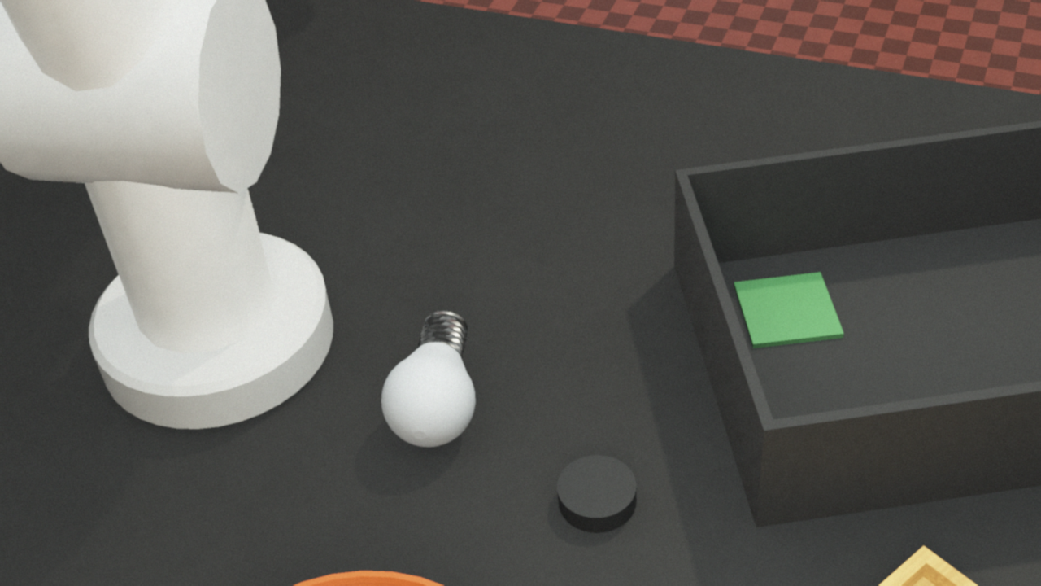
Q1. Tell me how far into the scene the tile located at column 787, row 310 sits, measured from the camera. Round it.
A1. Around 79 centimeters.

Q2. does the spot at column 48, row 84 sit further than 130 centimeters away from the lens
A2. Nope.

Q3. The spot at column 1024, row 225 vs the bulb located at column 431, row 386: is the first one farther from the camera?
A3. Yep.

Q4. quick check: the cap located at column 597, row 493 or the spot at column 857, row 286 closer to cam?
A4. The cap located at column 597, row 493.

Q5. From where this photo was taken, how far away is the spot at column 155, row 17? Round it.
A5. Around 62 centimeters.

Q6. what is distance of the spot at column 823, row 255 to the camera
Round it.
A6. Around 83 centimeters.

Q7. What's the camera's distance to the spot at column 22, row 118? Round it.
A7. Around 64 centimeters.

